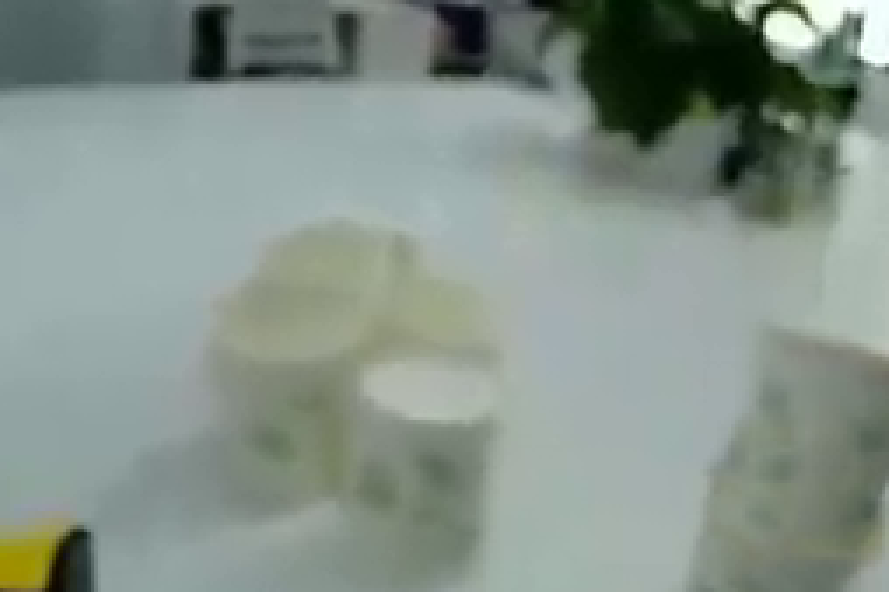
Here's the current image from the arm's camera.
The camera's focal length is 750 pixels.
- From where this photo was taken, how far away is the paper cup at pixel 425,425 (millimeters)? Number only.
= 256
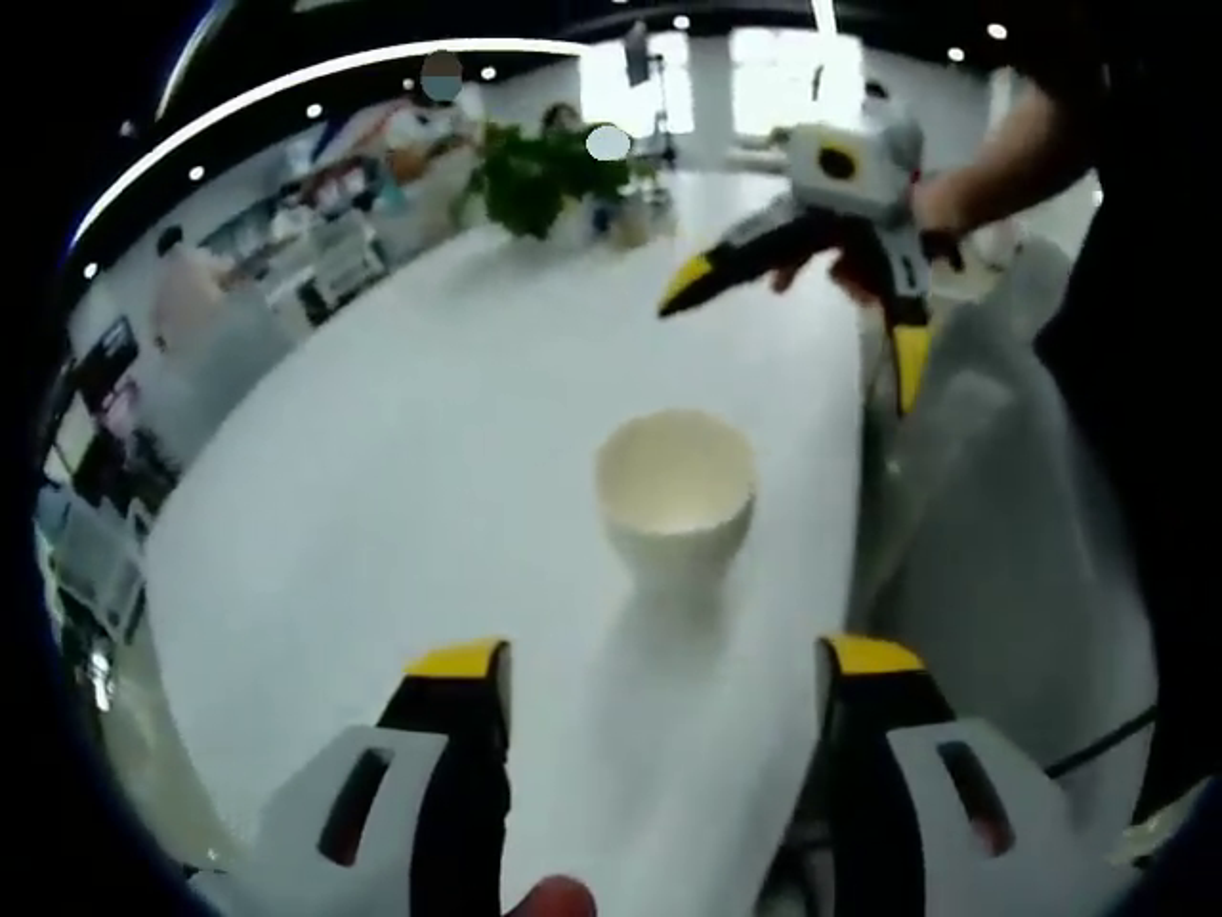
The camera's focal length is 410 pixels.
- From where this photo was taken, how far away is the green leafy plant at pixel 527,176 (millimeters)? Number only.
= 536
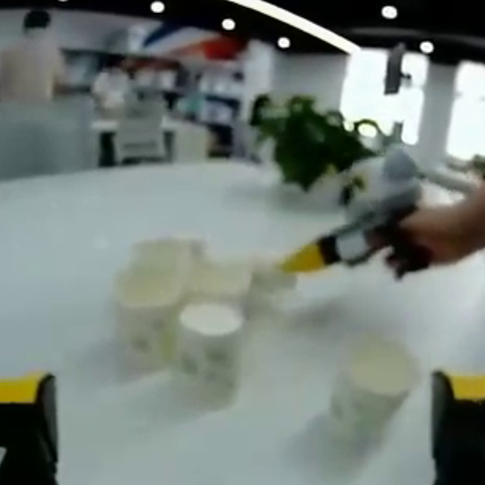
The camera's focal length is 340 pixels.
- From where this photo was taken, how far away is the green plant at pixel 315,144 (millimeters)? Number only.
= 817
